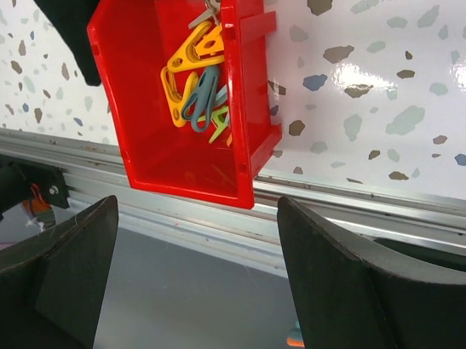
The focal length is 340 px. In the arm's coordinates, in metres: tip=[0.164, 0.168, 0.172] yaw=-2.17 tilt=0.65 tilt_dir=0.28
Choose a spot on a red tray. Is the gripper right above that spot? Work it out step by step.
Red tray: at (137, 27)
Where the gripper would land: (299, 106)
Offset right in the picture: about -0.133 m
Offset up in the picture: about 0.057 m
Picture right, in the arm's axes = (cos(yaw), sin(yaw)) = (cos(-2.17), sin(-2.17)) = (-0.564, -0.826)
Picture up, in the arm's axes = (-sin(yaw), cos(yaw)) = (0.826, -0.564)
Move = offset right * picture right + offset up * picture up = -0.133 * (-0.564, -0.826) + 0.057 * (0.826, -0.564) = (0.122, 0.078) m
Target = tip + move = (0.164, 0.168) + (0.122, 0.078) = (0.286, 0.246) m
Length of the move = sqrt(0.122^2 + 0.078^2) = 0.145 m
Lined up (within 0.02 m)? 0.145 >= 0.02, so no
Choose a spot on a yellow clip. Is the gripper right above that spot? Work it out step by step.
Yellow clip: at (185, 60)
Where the gripper would land: (299, 106)
Offset right in the picture: about -0.097 m
Offset up in the picture: about 0.031 m
Picture right, in the arm's axes = (cos(yaw), sin(yaw)) = (cos(-2.17), sin(-2.17)) = (-0.564, -0.826)
Picture up, in the arm's axes = (-sin(yaw), cos(yaw)) = (0.826, -0.564)
Move = offset right * picture right + offset up * picture up = -0.097 * (-0.564, -0.826) + 0.031 * (0.826, -0.564) = (0.080, 0.063) m
Target = tip + move = (0.164, 0.168) + (0.080, 0.063) = (0.244, 0.231) m
Length of the move = sqrt(0.080^2 + 0.063^2) = 0.102 m
Lined up (within 0.02 m)? 0.102 >= 0.02, so no
